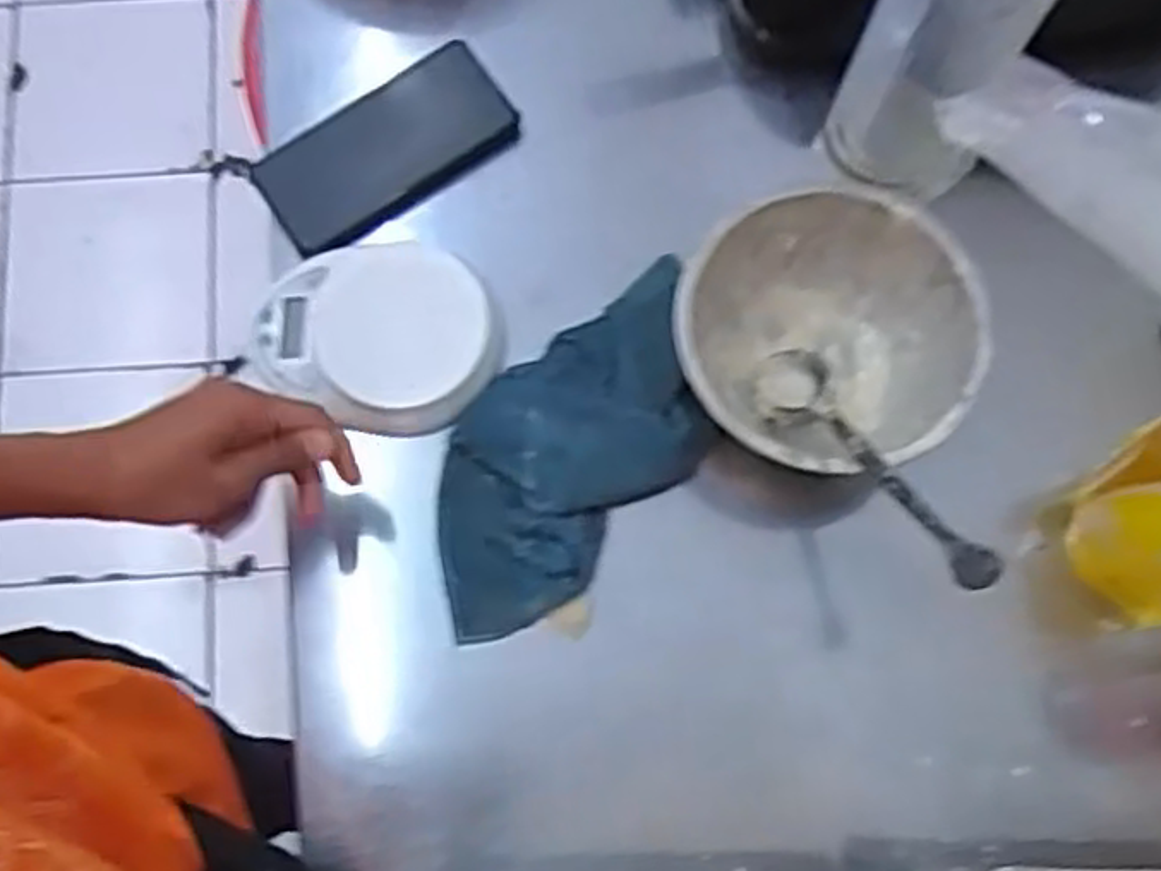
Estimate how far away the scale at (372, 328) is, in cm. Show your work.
Opposite edges: (245, 349), (504, 349)
Physical size across the view ≈ 16.0 cm
Size in the image = 504 - 245 = 259 px
Focal length ≈ 1160 px
Depth = focal length · physical size / size in the image = 1160 · 16.0 / 259 = 71.7 cm
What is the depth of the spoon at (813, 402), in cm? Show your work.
Opposite edges: (766, 362), (991, 587)
Physical size across the view ≈ 17.4 cm
Size in the image = √((991 - 766)² + (587 - 362)²) = 318 px
Depth = focal length · physical size / size in the image = 1160 · 17.4 / 318 = 63.5 cm
